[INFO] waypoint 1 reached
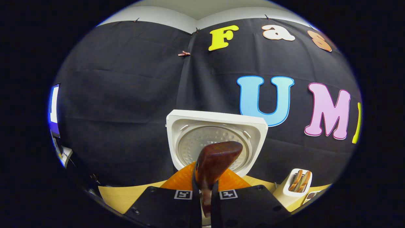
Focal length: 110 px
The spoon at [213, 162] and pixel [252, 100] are 21 in apart.
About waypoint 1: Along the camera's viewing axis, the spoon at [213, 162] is 3 in out.
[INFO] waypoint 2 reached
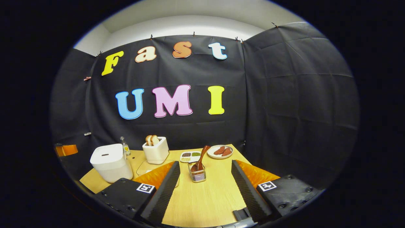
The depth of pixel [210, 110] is 40 in.
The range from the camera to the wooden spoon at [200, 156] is 20 in.
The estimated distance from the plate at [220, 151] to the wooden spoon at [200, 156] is 12 in.
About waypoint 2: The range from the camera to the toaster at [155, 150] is 24 in.
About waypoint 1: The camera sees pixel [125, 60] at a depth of 21 in.
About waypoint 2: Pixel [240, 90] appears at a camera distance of 43 in.
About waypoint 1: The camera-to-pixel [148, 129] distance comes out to 29 in.
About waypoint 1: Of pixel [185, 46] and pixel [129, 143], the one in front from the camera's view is pixel [129, 143].
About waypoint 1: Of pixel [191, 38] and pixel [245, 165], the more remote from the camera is pixel [191, 38].
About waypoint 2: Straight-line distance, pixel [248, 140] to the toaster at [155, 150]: 38 in.
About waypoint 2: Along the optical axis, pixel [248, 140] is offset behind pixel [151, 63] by 9 in.
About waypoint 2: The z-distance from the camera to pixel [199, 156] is 28 in.
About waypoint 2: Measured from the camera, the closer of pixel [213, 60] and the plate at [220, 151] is the plate at [220, 151].
